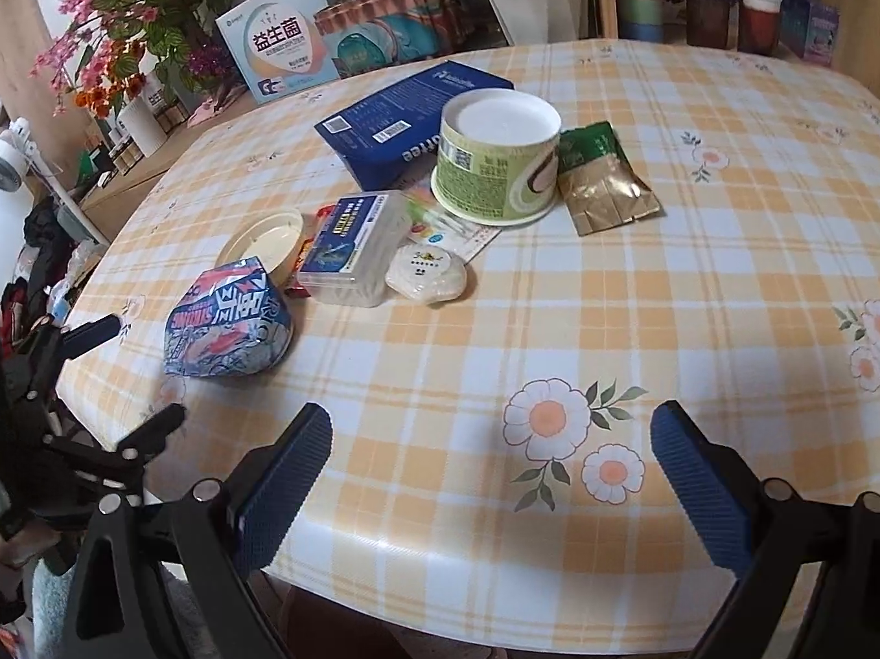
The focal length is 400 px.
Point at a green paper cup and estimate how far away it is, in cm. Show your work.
Pixel: (500, 136)
Opposite edges: (438, 152), (557, 162)
Size in pixels = √((557 - 438)² + (162 - 152)²) = 119 px
True size ≈ 7.0 cm
Depth = focal length × true size / size in pixels = 400 × 7.0 / 119 = 23.5 cm
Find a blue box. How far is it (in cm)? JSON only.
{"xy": [396, 125], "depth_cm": 28.9}
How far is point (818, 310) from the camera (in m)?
0.171
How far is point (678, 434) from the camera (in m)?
0.091
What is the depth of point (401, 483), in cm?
16.5
